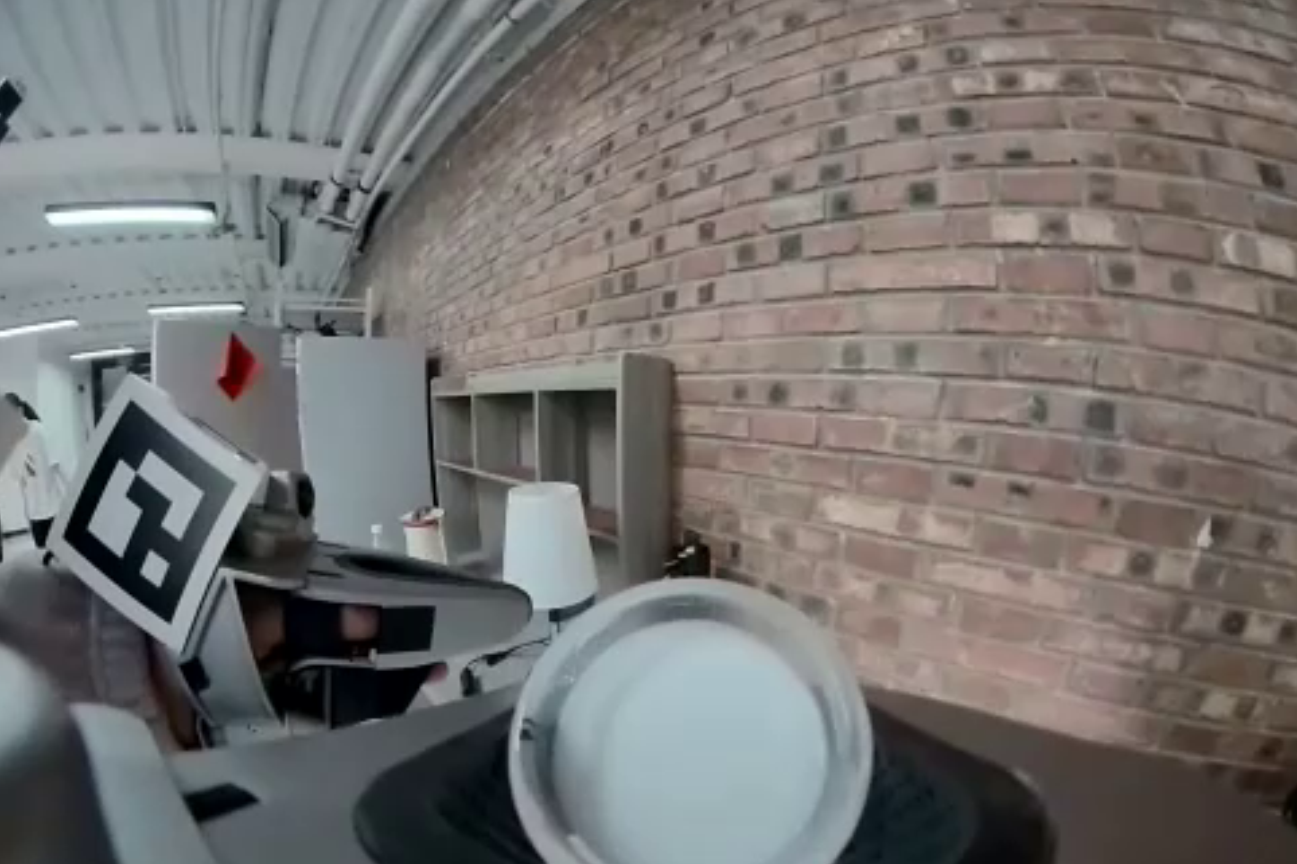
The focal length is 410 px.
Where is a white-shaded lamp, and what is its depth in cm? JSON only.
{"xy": [550, 558], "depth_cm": 58.7}
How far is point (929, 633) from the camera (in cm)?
53.6
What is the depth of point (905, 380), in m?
0.514
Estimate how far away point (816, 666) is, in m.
0.076
